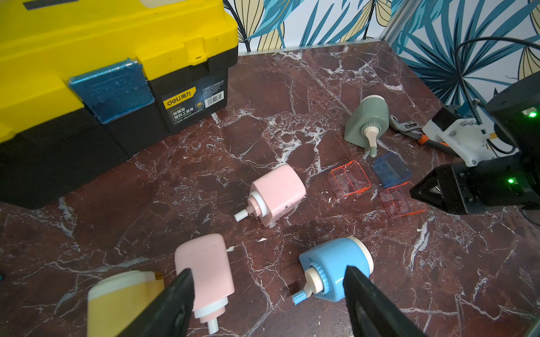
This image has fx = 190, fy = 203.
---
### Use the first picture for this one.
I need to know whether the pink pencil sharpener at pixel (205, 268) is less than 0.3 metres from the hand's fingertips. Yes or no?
yes

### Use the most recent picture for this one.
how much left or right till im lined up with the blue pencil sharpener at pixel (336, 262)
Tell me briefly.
It comes to 0.079 metres to the right.

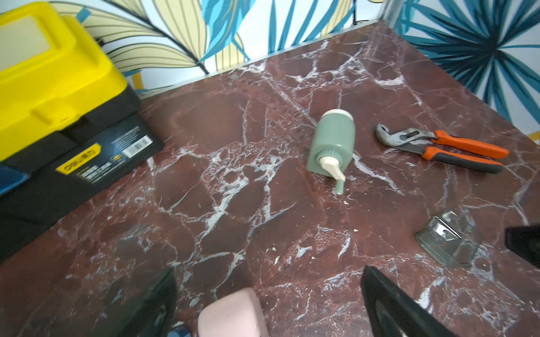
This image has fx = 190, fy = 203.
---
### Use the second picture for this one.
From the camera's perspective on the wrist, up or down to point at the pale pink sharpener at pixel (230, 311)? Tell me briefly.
Move down in the image.

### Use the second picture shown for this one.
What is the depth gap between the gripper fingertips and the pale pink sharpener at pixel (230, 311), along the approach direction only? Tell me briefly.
The pale pink sharpener at pixel (230, 311) is 0.040 metres ahead.

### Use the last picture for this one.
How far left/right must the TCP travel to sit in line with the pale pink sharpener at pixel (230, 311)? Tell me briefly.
0.037 metres to the left, more or less.

